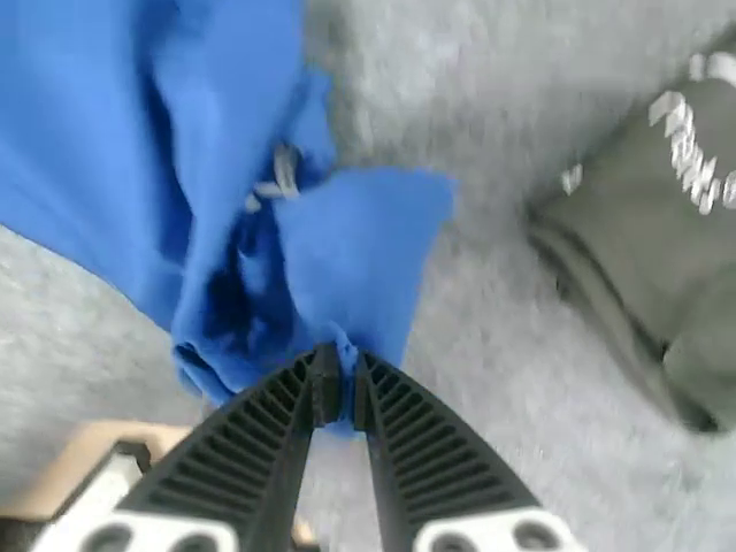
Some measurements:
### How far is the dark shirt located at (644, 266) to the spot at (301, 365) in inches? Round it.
About 7 inches

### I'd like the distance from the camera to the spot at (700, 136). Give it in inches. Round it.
About 9 inches

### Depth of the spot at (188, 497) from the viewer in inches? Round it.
About 3 inches

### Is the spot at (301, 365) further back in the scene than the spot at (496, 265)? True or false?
False

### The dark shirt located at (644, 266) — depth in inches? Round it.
About 9 inches

